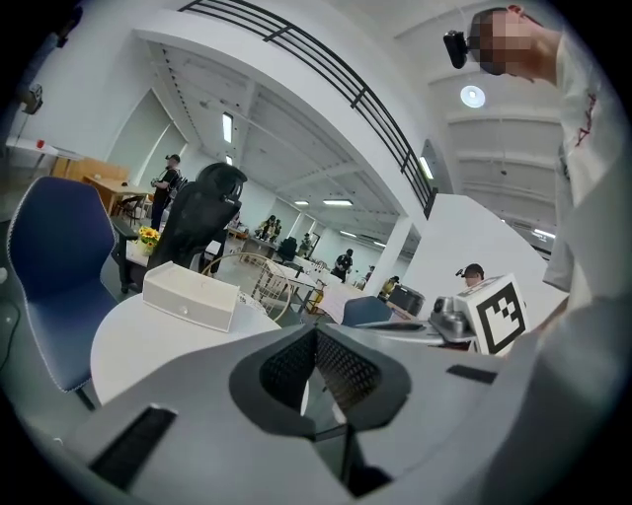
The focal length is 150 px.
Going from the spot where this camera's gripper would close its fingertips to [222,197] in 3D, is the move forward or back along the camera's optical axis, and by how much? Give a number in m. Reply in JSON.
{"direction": "forward", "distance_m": 0.535}

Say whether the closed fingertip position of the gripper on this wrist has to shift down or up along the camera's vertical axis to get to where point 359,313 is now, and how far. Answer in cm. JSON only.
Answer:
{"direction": "down", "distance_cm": 42.0}

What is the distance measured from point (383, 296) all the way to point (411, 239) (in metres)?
2.039

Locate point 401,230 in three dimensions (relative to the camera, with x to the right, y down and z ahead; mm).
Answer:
(1770, -448, 2764)

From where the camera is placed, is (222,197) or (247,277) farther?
(247,277)

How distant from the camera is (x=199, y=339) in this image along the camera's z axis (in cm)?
26.2

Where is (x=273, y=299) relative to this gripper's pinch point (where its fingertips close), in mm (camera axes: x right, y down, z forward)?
(-544, 560, 1737)

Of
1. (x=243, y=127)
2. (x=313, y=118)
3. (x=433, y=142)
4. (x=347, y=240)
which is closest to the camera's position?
(x=313, y=118)

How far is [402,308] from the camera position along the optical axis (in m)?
2.309

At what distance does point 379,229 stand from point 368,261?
111.9 cm

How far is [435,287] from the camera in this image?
2580mm

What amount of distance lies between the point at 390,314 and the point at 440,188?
560.0 cm

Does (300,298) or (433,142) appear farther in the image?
(433,142)

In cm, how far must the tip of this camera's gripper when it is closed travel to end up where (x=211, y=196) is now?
75.6

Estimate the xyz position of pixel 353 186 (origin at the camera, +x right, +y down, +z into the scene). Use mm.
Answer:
(893, -1516, 3222)

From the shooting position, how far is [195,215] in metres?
0.573

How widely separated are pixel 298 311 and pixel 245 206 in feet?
14.228

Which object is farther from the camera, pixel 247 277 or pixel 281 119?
pixel 247 277

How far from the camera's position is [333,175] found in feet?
9.178

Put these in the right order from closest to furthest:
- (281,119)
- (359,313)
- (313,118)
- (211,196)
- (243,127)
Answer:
(211,196) → (359,313) → (313,118) → (281,119) → (243,127)

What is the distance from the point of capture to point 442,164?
316.6cm

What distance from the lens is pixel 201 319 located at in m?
0.297

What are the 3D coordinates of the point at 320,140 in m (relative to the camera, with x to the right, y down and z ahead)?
(0.102, -1.885, 2.159)

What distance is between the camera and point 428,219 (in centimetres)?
314.5

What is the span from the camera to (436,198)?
3.076m

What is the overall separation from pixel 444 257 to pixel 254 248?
4.608 metres

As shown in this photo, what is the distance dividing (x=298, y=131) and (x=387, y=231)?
3766mm
